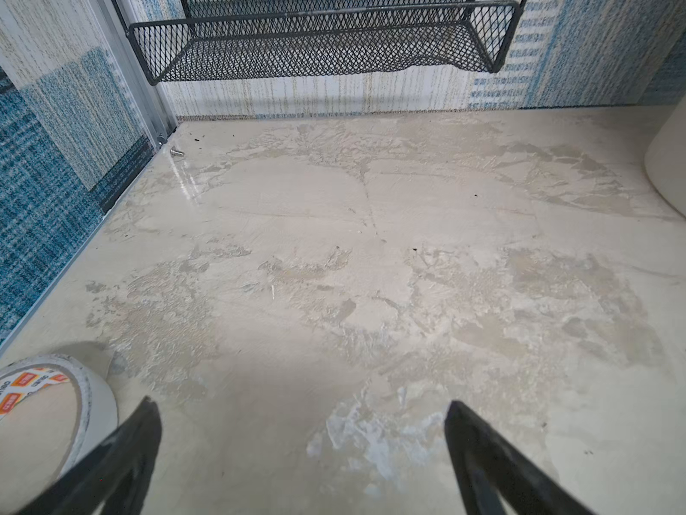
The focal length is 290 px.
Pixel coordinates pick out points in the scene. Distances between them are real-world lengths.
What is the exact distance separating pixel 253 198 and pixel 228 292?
10.4 centimetres

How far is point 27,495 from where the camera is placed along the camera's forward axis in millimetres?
128

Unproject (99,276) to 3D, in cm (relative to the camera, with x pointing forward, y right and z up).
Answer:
(21.3, -20.2, -1.5)

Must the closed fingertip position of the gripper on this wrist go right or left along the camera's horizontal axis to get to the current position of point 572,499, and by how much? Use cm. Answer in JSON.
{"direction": "right", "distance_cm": 6.0}

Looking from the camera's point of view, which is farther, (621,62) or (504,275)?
(621,62)

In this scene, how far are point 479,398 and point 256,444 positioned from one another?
123 mm

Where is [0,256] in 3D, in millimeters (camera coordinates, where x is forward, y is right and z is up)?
(218, -308, 0)

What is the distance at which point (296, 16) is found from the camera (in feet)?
0.980

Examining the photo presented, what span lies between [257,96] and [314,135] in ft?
0.385

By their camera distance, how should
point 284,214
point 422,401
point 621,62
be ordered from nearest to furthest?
point 422,401
point 284,214
point 621,62

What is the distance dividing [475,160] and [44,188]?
0.443 meters

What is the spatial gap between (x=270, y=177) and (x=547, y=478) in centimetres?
28.8

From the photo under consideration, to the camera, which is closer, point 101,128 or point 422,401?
point 422,401

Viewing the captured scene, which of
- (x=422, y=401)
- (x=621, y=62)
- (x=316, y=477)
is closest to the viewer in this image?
(x=316, y=477)

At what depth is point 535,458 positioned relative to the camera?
15.7cm

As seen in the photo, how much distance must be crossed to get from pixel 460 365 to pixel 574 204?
185 mm

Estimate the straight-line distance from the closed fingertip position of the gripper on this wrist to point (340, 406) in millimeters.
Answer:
78

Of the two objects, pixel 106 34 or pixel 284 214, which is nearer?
pixel 284 214

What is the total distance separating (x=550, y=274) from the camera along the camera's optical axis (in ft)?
0.745

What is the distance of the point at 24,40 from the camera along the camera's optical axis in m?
0.225

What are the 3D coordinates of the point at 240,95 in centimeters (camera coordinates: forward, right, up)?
(38.6, -14.6, 21.5)

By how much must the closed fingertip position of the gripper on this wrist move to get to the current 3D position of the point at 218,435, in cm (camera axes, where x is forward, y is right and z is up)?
(5.8, -5.4, -4.3)

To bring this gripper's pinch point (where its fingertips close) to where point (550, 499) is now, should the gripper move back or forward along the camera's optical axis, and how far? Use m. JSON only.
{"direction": "back", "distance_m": 0.028}

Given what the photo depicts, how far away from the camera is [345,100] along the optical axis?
39.4cm

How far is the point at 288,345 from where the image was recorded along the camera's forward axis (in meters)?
0.186

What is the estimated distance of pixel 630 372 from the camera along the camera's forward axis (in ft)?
0.611

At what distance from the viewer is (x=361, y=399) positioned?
169 mm
